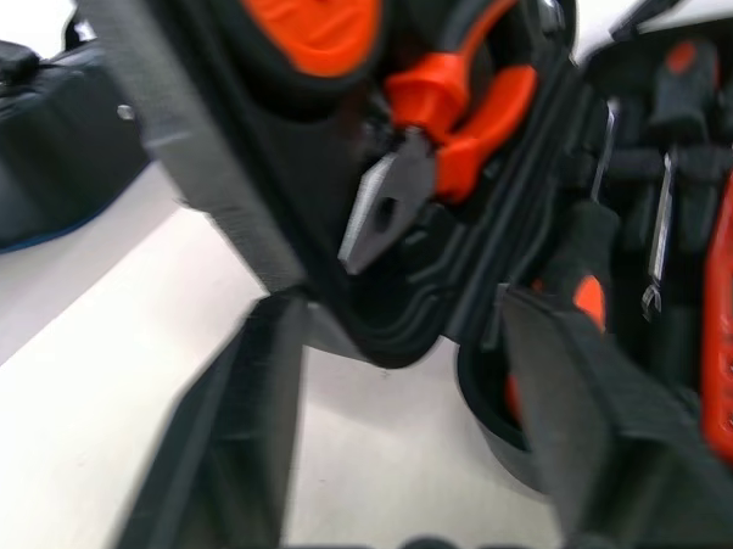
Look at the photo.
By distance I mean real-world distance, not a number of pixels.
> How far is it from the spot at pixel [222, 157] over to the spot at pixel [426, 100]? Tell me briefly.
Around 2.8 inches, point to point.
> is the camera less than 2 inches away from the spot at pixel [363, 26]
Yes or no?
No.
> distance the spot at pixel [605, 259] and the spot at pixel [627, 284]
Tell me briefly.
approx 0.5 inches
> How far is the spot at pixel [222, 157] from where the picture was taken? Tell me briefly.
It's about 3.5 inches away.
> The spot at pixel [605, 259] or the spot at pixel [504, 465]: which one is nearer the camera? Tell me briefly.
The spot at pixel [504, 465] is in front.
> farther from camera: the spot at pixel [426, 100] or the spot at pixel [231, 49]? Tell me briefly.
The spot at pixel [426, 100] sits farther back.
